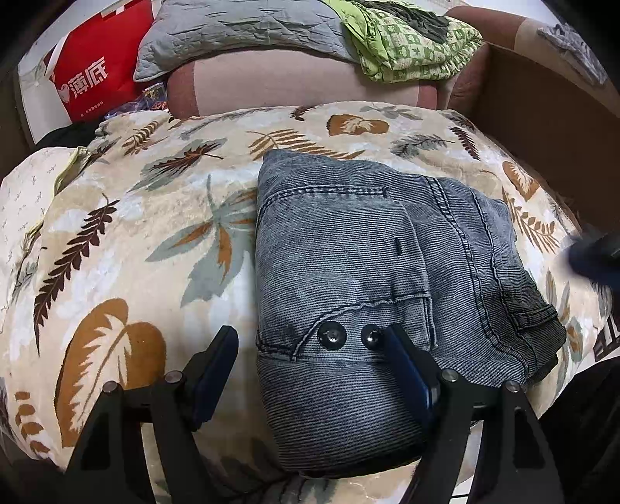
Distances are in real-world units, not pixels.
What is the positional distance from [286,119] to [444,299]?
0.420 metres

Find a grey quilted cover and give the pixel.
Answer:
[240,30]

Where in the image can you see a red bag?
[97, 73]

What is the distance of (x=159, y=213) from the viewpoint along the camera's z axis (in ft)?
0.713

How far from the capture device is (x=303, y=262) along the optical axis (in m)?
0.126

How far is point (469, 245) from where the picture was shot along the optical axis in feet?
0.442

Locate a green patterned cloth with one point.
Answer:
(407, 42)

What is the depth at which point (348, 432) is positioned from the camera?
76 mm

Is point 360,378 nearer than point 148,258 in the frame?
Yes

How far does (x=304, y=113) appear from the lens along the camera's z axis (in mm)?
420

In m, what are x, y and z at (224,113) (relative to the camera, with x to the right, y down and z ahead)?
(-0.197, -0.356, 0.448)

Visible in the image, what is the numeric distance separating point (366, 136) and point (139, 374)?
1.405 feet

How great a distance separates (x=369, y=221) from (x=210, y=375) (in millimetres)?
117

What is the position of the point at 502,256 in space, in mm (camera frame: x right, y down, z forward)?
(148, -7, 137)

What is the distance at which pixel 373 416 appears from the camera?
79mm

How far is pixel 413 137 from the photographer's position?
36.7 centimetres

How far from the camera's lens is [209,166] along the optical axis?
0.267 m

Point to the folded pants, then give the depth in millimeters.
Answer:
(368, 271), 123 millimeters

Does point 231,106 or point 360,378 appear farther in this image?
point 231,106

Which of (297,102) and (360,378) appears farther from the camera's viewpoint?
(297,102)

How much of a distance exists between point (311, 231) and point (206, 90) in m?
0.585

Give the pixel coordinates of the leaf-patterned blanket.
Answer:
(135,240)
